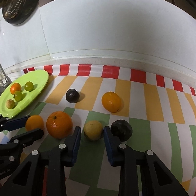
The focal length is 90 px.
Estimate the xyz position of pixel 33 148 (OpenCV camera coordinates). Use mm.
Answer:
(-103, 80, 107)

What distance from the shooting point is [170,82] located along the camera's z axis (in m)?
0.202

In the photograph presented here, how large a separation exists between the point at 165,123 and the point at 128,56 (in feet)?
0.596

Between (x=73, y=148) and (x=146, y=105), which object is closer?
(x=73, y=148)

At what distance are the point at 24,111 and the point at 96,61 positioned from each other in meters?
0.222

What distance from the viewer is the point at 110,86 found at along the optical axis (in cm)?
20.7

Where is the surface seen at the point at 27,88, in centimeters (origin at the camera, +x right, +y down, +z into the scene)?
(-18.9, -3.0, 19.6)

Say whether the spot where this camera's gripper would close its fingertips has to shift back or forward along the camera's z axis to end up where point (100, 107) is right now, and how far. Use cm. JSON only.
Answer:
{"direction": "forward", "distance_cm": 3.7}

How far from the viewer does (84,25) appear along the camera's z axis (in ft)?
0.606

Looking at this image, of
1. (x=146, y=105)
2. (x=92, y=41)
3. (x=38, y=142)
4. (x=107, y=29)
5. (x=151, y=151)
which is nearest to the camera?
(x=151, y=151)

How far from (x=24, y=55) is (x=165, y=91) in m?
0.503

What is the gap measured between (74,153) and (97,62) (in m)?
0.227

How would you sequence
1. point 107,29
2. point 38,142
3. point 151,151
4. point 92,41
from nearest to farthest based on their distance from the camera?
1. point 151,151
2. point 38,142
3. point 107,29
4. point 92,41

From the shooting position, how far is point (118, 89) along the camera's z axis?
0.652 feet

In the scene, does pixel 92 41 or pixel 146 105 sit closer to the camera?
pixel 146 105

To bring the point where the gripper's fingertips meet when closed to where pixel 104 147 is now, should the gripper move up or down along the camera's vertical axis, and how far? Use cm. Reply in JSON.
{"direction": "down", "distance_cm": 2.2}

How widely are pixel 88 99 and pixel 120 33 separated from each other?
18.2 centimetres

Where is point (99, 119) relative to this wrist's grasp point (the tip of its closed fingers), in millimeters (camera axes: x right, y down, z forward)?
(9, -10, 21)

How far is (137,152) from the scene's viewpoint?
0.070 meters

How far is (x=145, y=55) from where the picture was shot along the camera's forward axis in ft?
0.686

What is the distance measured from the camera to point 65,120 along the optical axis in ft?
0.374

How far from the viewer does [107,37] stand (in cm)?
20.2

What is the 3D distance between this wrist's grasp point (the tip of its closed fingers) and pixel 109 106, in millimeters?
45

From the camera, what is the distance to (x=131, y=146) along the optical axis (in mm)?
111

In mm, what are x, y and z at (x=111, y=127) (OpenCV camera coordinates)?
(18, 39, 118)

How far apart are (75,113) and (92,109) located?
0.031m

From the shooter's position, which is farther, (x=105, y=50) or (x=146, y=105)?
(x=105, y=50)
